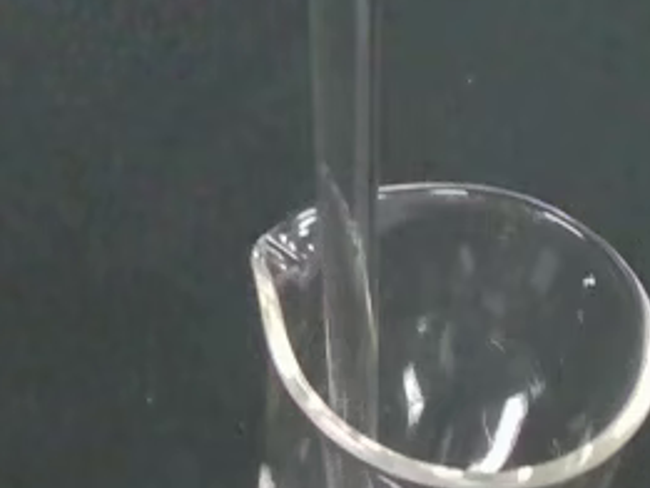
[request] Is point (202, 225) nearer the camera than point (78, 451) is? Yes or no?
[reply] no
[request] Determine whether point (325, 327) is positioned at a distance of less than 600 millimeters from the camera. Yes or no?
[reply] yes
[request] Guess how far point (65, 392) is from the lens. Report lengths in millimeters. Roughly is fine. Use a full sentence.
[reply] The distance from the camera to point (65, 392) is 377 millimeters.
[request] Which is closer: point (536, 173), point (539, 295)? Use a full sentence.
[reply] Measured from the camera, the closer of point (536, 173) and point (539, 295) is point (539, 295).
